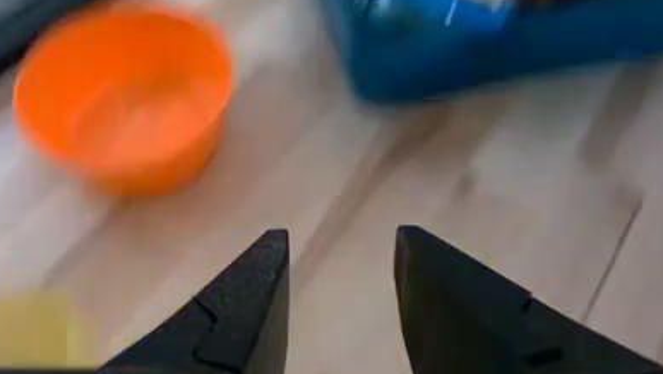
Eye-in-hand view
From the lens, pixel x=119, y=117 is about 0.325 m away.
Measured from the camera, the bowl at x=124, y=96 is 0.331 m away.
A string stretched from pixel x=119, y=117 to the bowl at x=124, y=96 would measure 0.015 m.
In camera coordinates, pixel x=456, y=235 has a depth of 0.301 m.
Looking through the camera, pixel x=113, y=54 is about 0.323 m away.
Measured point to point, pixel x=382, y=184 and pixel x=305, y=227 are 0.051 m apart.
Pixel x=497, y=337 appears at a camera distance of 0.066 m.
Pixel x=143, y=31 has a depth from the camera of 0.318 m.
